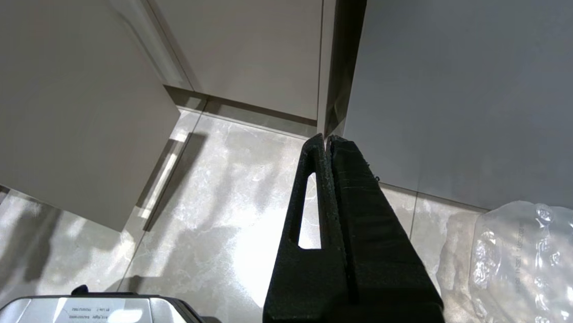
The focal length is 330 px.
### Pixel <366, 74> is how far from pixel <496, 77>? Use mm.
163 mm

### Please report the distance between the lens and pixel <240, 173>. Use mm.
833 mm

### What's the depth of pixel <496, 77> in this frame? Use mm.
385 mm

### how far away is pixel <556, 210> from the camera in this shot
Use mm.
620 mm

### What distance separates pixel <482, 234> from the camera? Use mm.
739 mm

